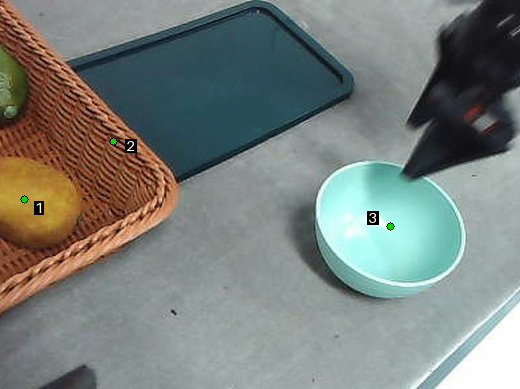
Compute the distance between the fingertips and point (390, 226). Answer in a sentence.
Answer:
It measures 0.414 m.
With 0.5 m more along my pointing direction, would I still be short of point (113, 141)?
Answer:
Nope
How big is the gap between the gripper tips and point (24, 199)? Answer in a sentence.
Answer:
I estimate 0.346 m.
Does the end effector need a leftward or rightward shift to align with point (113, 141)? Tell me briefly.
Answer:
Left!
